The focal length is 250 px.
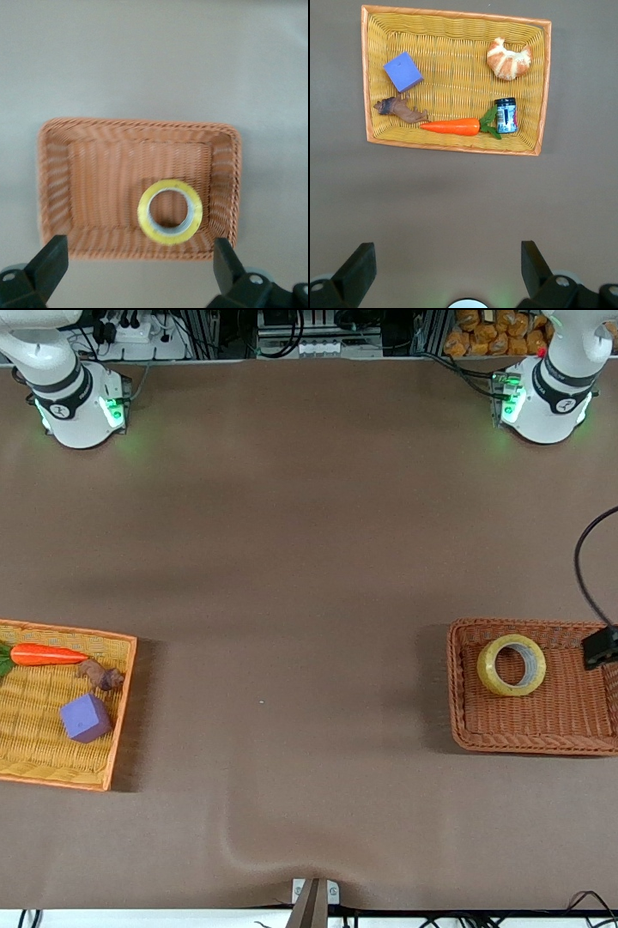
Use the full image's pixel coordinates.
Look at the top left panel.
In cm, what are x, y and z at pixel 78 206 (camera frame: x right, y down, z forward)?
(-14.7, 10.4, 48.6)

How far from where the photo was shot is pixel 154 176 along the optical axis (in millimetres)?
486

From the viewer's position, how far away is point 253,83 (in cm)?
48.0

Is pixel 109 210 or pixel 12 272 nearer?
pixel 12 272

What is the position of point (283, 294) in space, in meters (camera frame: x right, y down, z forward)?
(0.054, 0.058, 0.101)

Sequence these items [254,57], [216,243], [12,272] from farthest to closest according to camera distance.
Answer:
[254,57] → [216,243] → [12,272]

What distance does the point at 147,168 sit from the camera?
48.3 centimetres

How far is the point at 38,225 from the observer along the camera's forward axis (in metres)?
0.487

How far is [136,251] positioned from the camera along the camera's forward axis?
0.447 m

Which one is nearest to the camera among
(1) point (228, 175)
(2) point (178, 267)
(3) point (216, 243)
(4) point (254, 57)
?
(3) point (216, 243)

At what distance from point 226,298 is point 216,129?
0.354 meters

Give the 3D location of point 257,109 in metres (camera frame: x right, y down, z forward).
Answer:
(0.204, -0.086, 0.485)

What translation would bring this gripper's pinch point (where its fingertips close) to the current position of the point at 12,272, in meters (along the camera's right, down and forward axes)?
(-0.055, -0.012, -0.054)

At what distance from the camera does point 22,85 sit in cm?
46.2

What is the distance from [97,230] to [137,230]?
0.257 ft

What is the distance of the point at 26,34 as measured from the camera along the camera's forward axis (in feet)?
1.492

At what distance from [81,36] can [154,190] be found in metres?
0.312

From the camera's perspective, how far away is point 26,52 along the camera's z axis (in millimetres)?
457

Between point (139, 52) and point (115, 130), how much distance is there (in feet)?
0.513

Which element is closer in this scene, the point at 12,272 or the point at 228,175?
the point at 12,272

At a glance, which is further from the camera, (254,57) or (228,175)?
(254,57)

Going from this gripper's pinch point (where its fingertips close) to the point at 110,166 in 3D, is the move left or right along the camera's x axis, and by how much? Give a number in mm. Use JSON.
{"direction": "left", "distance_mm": 75}

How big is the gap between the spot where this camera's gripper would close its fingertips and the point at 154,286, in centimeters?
40.5

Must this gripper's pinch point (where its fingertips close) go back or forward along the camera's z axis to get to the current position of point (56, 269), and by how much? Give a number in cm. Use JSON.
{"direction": "back", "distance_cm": 3.0}

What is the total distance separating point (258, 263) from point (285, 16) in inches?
19.50

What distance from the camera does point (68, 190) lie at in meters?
0.477

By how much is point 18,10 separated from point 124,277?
54.5cm
